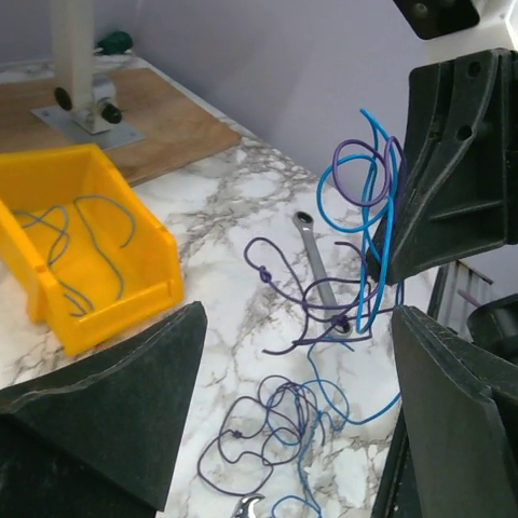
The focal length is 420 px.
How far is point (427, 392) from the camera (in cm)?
11.0
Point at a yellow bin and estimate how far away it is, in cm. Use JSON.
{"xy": [94, 259], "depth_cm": 43.6}
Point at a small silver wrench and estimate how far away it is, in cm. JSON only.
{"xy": [302, 220], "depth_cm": 65.8}
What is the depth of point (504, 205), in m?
0.222
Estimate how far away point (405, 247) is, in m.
0.201
